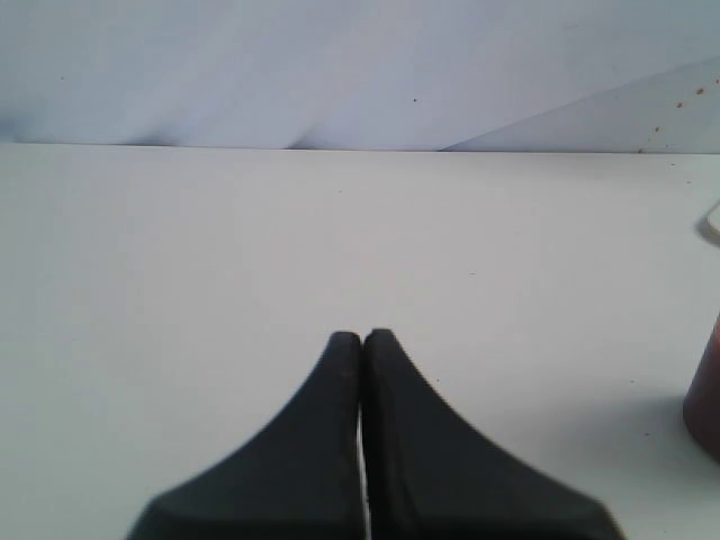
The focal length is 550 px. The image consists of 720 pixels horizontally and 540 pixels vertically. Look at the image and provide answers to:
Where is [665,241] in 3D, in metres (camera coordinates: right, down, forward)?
(0.278, -0.003, 0.506)

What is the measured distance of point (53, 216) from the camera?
56.2 cm

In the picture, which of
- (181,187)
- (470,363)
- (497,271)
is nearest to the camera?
(470,363)

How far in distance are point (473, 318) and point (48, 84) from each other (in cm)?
57.4

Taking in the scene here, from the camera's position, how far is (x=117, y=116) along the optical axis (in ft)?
2.252

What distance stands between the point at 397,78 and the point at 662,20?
28.7 cm

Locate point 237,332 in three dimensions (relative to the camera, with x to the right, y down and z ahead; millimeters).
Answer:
(-89, 65, 408)

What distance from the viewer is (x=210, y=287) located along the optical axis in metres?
0.456

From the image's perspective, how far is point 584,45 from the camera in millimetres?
618

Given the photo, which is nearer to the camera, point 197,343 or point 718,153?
point 197,343

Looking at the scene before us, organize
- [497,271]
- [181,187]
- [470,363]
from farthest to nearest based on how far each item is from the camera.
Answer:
[181,187]
[497,271]
[470,363]

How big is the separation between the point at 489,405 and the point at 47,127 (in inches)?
25.18

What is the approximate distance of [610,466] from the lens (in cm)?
30.9

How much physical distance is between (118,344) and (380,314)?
0.628 ft

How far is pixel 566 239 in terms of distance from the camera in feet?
1.681

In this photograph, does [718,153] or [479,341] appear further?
[718,153]

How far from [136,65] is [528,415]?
22.29 inches

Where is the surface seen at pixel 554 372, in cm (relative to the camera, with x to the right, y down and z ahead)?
(13.0, 8.5, 37.0)

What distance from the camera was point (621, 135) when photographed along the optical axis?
0.680 meters

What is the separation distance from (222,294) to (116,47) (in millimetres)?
362

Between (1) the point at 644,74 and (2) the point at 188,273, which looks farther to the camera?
(1) the point at 644,74

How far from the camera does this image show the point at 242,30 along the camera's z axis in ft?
2.026

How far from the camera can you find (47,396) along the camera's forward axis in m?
0.360
